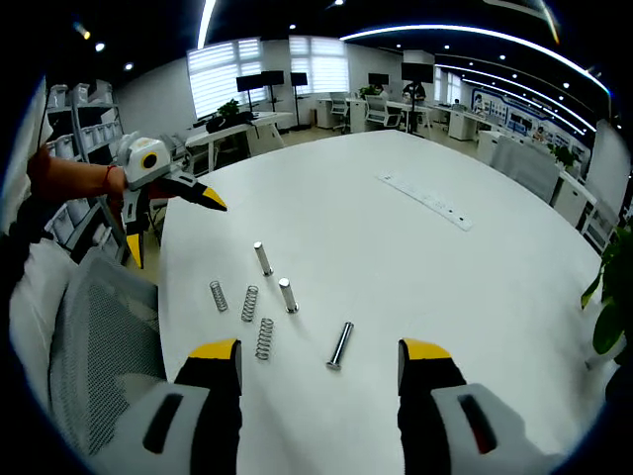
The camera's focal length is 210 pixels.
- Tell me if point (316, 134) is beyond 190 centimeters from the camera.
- Yes
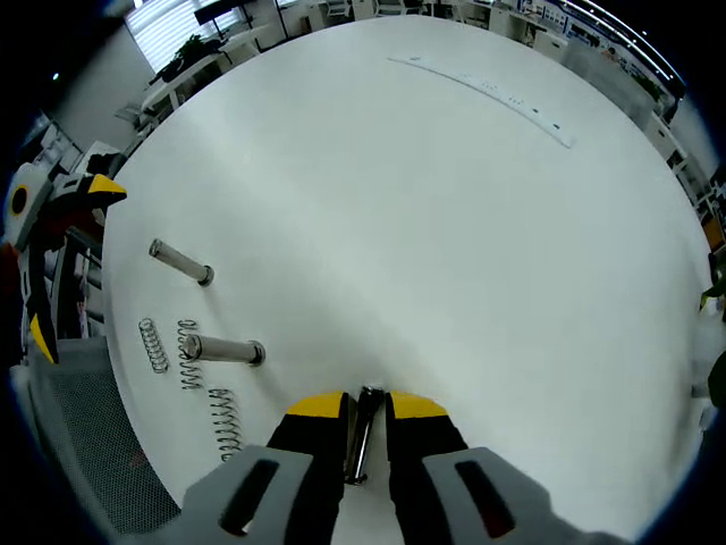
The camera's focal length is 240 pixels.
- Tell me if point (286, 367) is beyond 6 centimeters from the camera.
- Yes
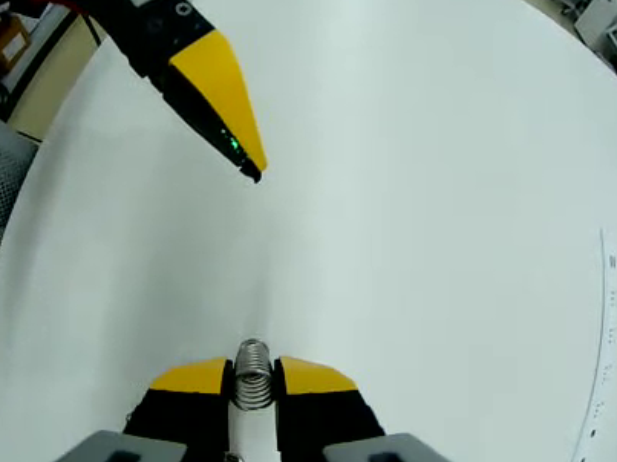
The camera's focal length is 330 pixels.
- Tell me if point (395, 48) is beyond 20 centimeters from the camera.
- Yes
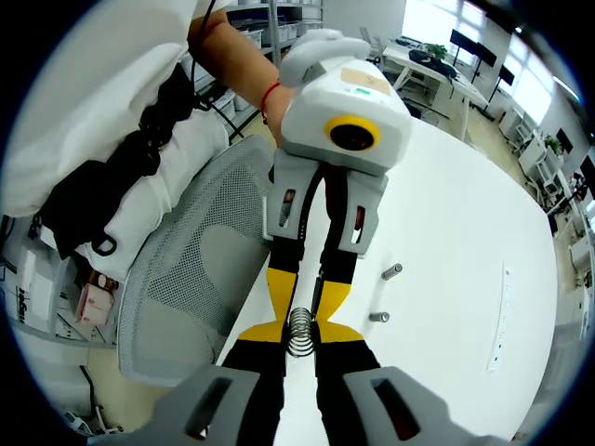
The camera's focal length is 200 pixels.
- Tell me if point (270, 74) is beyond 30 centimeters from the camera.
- No
